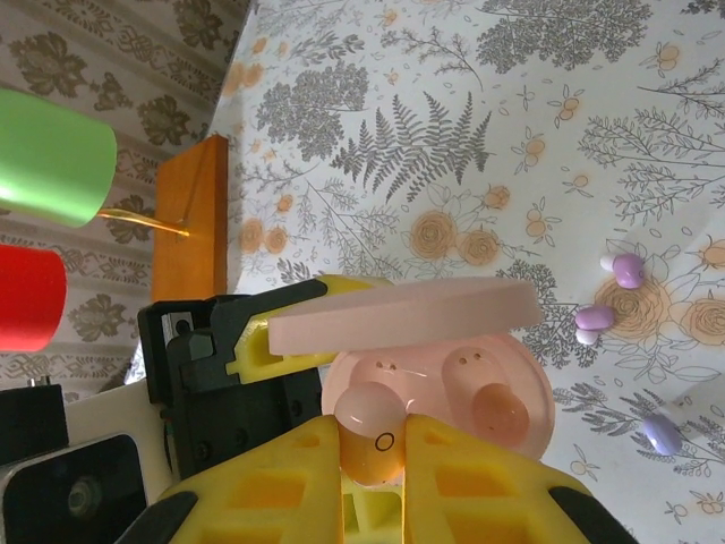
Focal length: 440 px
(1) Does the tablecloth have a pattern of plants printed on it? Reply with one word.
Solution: Yes
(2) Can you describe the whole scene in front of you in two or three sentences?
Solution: My yellow gripper fingers are at an open pale pink case with rounded hollows inside, above a white surface printed with grey ferns and orange flowers. Small purple and lilac objects lie off to the right. On the left are a green and a red cylinder-like object, an orange-brown wooden piece and a patterned backdrop.
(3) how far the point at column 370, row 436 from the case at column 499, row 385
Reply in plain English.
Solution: I'd say 3.8 centimeters.
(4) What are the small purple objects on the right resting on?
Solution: They are resting on the white tablecloth with the plant and flower print.
